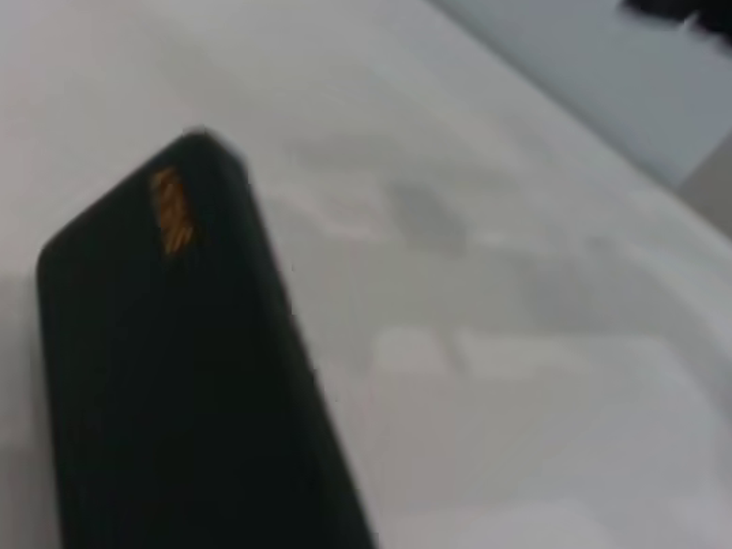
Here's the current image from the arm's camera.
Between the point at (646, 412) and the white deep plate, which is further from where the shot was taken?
No white deep plate visible
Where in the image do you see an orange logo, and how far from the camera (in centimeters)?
(169, 209), 21.6 cm
